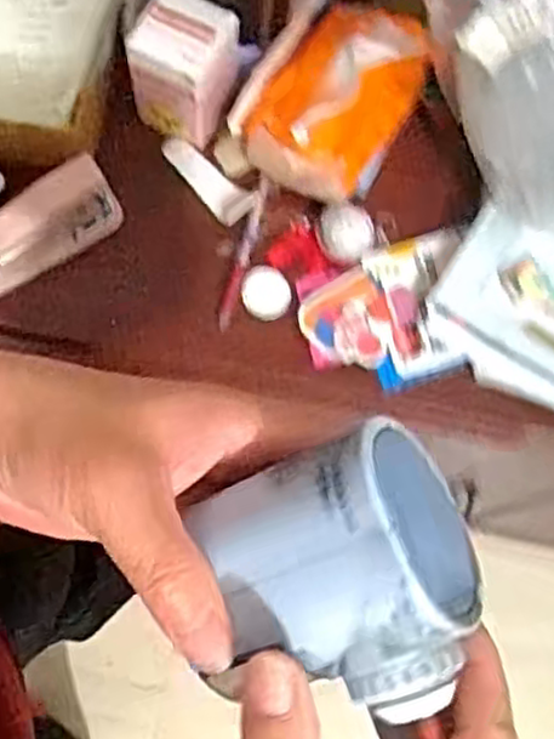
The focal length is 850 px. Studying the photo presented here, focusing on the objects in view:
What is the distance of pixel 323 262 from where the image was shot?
2.035 ft

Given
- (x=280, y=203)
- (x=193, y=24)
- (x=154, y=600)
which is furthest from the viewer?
(x=280, y=203)

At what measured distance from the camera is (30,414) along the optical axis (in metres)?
0.25

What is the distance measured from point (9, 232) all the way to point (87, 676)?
82.9cm

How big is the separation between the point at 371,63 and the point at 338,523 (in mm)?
412

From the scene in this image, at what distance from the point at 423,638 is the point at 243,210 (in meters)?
0.44

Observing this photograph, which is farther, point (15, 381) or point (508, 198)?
point (508, 198)

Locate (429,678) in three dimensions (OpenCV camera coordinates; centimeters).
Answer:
(3.9, 8.0, 23.2)

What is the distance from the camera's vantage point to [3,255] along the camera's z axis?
1.958ft

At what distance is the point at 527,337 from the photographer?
0.59 meters

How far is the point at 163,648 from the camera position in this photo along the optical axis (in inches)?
48.80

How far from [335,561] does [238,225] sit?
43.3 cm

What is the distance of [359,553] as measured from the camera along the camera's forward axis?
227mm

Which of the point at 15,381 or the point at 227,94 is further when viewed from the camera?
the point at 227,94

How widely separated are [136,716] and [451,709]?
3.532 feet

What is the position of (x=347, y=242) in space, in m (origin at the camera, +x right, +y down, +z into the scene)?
(0.051, -0.093, 0.618)

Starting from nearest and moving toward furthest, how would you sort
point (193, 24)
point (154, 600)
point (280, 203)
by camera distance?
point (154, 600) < point (193, 24) < point (280, 203)

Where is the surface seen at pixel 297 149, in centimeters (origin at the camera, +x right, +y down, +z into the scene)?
(1.4, -15.1, 57.6)

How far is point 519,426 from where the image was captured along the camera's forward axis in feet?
2.04

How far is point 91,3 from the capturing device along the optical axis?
60.9cm

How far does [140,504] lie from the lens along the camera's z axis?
9.41 inches

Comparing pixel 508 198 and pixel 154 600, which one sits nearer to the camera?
pixel 154 600

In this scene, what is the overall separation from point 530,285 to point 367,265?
11.4 centimetres
